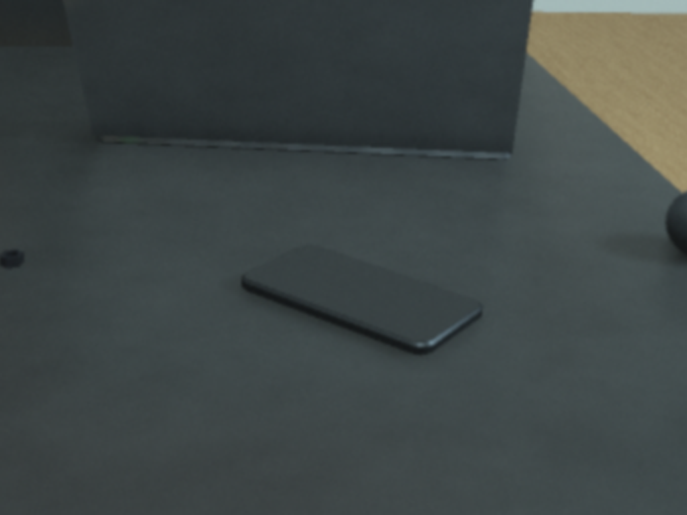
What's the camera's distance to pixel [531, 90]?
Its depth is about 112.9 cm.
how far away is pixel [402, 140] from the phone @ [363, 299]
Roughly 27.3 cm in a straight line.
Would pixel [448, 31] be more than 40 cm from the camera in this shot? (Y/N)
Y.
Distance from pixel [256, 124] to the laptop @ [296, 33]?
It's about 10.4 cm.
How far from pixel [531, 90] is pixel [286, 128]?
About 32.1 cm, straight-line.
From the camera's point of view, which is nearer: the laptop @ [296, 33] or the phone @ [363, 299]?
It's the phone.
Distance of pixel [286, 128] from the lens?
The depth is 92.5 cm.
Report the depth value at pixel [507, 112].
89.3 cm, roughly.
